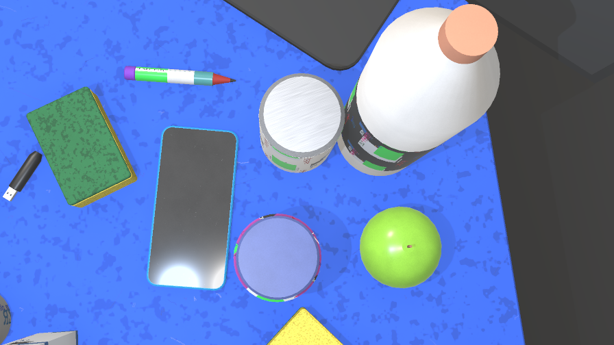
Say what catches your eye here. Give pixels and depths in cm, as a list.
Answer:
- plug (23, 175): 63.9 cm
- phone (192, 208): 64.7 cm
- sponge (81, 147): 62.0 cm
- marker (174, 76): 65.7 cm

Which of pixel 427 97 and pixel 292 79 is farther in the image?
pixel 292 79

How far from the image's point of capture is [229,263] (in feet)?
2.13

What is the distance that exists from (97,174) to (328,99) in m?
0.23

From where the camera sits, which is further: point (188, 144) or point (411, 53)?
point (188, 144)

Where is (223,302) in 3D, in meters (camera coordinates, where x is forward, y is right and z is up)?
(0.645, -0.082, -0.128)

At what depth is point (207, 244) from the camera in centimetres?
64.3

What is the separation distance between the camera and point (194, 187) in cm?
65.0

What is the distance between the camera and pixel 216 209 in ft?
2.13

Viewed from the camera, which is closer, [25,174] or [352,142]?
[352,142]

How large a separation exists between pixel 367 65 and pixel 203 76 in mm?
241

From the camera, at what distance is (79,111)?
62.4cm

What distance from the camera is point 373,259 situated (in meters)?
0.60

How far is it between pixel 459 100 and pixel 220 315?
34.4 centimetres

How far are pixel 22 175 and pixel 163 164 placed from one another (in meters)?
0.13

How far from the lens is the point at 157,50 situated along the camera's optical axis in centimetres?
67.4

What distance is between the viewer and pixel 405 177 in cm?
67.2

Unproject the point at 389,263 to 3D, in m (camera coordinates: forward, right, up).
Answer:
(0.594, 0.074, -0.082)
